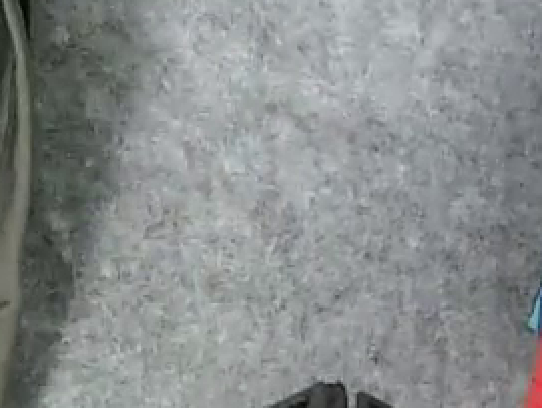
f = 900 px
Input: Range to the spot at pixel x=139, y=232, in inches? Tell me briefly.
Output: About 11.0 in.
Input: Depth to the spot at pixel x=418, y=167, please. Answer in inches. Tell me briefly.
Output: Approximately 11.0 in.
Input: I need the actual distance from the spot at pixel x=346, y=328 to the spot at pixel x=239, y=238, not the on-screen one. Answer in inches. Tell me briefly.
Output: About 1.7 in.
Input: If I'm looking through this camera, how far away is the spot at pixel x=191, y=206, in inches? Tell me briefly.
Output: Estimated at 11.0 in.
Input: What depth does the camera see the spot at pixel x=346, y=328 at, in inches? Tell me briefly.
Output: Close to 11.0 in.
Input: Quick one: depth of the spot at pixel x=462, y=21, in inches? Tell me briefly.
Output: Roughly 11.0 in from the viewpoint.
